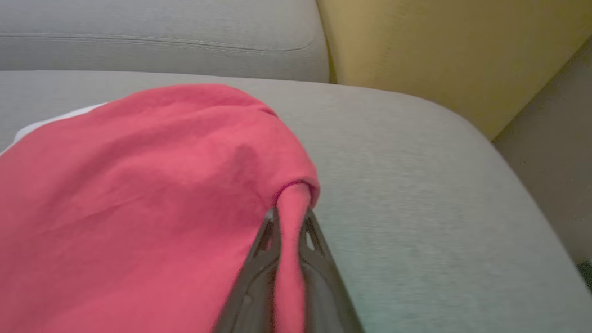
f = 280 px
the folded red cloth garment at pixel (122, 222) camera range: 0.145 meters.
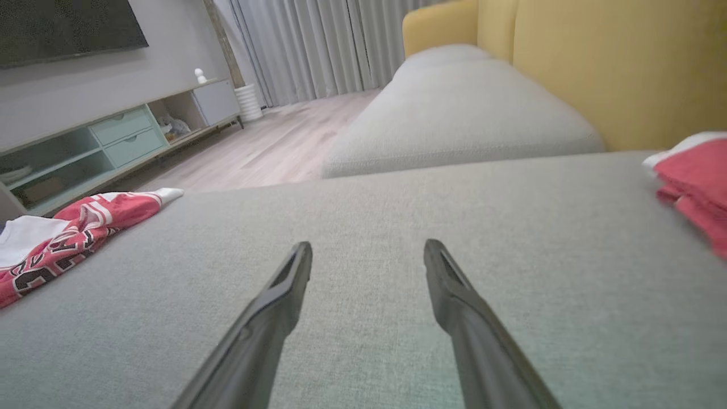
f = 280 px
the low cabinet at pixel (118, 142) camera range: 1.790 meters.
